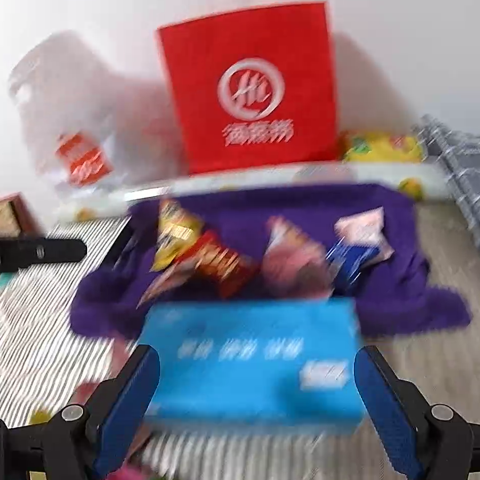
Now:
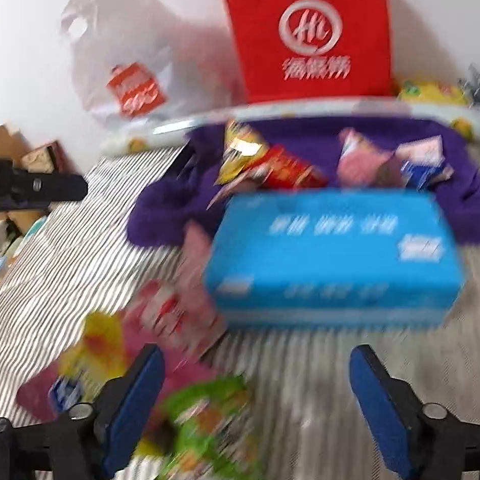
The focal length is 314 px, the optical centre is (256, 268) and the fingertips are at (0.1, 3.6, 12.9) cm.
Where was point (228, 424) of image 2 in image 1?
out of view
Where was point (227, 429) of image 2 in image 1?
out of view
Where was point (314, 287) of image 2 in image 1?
[217, 414]
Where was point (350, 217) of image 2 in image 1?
[254, 342]
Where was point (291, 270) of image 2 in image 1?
[194, 399]
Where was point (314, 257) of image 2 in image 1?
[216, 386]
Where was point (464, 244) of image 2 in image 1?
[394, 337]
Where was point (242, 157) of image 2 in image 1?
[176, 242]
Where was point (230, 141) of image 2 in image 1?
[163, 226]
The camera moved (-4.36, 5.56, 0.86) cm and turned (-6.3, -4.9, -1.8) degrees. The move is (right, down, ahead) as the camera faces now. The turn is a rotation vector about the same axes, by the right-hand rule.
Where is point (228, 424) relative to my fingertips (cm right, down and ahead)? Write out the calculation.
Match in image 1: out of view, so can't triangulate
Depth by eye ≈ 13.6 cm
Right of the camera ≈ -1.4 cm
Down from the camera ≈ 7.5 cm
Offset = (right, down, depth) - fingertips = (-1.4, 7.5, 13.6) - (0.1, 3.6, 12.9) = (-1.5, 3.9, 0.7) cm
If I closed now, would that point be between the fingertips? no
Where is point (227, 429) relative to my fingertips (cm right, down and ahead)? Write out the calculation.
Match in image 1: out of view, so can't triangulate
Depth by eye ≈ 13.4 cm
Right of the camera ≈ -1.4 cm
Down from the camera ≈ 7.6 cm
Offset = (right, down, depth) - fingertips = (-1.4, 7.6, 13.4) - (0.1, 3.6, 12.9) = (-1.5, 4.0, 0.5) cm
If I closed now, would that point be between the fingertips? no
